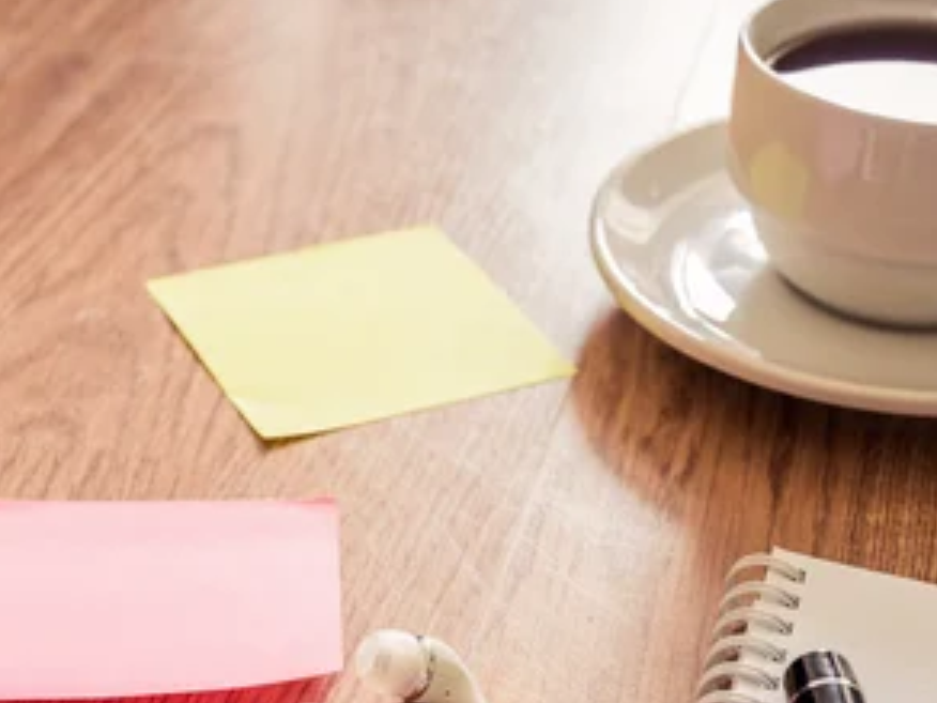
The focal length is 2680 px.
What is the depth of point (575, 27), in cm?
70.7
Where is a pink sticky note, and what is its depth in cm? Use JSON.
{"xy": [136, 598], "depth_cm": 51.1}
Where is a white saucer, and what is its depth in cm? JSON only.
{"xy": [896, 367], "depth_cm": 54.4}
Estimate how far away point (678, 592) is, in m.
0.513
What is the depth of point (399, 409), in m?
0.559
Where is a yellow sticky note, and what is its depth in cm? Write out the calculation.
Location: (354, 332)
Edges: (174, 325), (572, 367)
Span in the image = sqrt((572 - 174)**2 + (367 - 325)**2) = 400 px
True span ~ 8.7 cm
Depth = focal length * true span / span in the image = 2680 * 8.7 / 400 = 58.3 cm
